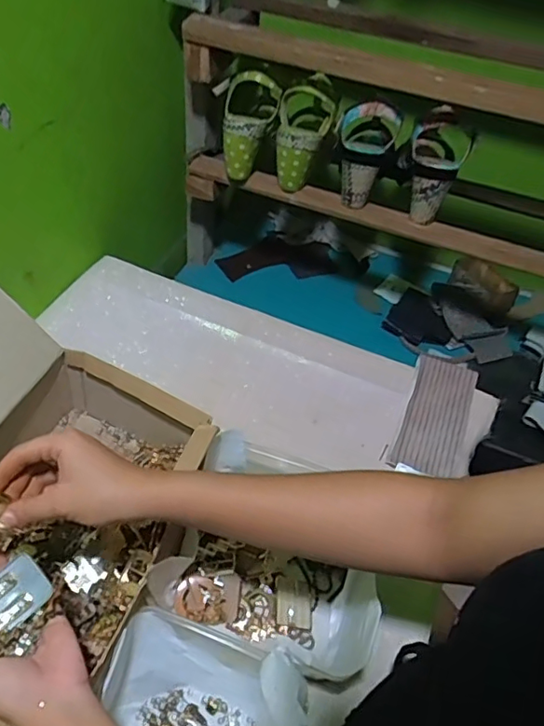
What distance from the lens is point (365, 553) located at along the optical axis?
385 mm

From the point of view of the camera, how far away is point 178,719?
46.2 centimetres

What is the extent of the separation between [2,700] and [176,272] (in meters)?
0.868

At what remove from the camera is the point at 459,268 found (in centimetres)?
113.3

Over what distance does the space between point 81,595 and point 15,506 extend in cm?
14.6

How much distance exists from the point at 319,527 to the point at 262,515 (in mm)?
41

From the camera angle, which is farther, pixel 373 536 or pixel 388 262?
pixel 388 262

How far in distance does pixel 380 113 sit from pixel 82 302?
49.1 cm

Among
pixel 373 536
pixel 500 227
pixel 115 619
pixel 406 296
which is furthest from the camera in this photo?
pixel 406 296

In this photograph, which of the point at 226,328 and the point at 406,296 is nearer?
the point at 226,328

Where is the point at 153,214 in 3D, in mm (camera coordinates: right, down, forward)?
(-221, -272, 1021)

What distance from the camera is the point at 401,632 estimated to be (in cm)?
54.7

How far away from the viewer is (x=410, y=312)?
105.0 centimetres

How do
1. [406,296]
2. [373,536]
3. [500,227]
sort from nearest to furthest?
[373,536] < [500,227] < [406,296]

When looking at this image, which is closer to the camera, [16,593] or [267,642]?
[16,593]

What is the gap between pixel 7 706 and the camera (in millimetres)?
341

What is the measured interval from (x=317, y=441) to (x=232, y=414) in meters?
0.115

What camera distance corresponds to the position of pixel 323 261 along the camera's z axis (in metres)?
1.171

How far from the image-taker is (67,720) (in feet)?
1.117

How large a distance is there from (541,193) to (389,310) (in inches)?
12.06

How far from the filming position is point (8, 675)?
1.169ft

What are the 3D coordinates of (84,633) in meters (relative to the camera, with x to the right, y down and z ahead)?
(-0.167, 0.241, 0.472)

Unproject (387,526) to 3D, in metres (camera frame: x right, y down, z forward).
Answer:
(0.078, 0.111, 0.377)
